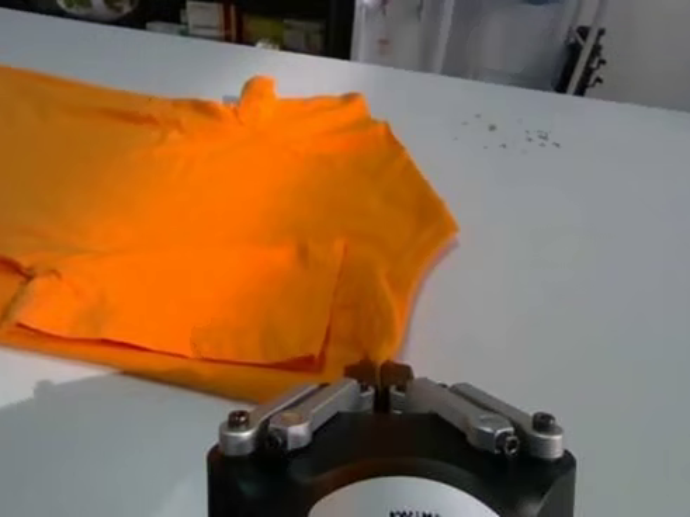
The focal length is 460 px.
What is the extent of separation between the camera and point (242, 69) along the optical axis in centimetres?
57.0

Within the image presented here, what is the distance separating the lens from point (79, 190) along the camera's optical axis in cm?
34.6

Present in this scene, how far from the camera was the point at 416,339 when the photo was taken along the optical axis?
0.857 ft

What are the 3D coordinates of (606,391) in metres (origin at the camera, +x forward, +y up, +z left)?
(0.242, -0.071, -0.141)

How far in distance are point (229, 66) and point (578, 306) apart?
48.9cm

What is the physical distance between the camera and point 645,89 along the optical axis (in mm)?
1753

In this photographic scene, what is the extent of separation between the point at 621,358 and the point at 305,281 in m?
0.192

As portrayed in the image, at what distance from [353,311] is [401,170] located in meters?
0.154

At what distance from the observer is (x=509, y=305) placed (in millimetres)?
287

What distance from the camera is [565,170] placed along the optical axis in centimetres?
43.6

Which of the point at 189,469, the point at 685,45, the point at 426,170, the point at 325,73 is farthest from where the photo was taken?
the point at 685,45

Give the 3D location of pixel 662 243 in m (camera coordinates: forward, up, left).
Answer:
(0.354, 0.012, -0.250)

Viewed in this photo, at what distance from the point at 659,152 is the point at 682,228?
0.155 m

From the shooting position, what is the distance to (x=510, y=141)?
476 millimetres

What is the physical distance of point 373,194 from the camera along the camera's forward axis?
364 millimetres

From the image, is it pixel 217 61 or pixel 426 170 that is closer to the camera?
pixel 426 170

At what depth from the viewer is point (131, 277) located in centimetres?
28.1

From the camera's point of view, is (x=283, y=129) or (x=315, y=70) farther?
(x=315, y=70)

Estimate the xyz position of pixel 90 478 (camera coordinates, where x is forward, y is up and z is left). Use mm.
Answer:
(191, -91, 106)

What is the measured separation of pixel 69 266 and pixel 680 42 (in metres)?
2.093

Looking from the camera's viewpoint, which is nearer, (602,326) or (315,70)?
(602,326)

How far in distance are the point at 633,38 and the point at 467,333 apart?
189.6 centimetres

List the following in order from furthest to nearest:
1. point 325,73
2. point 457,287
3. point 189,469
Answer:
point 325,73
point 457,287
point 189,469
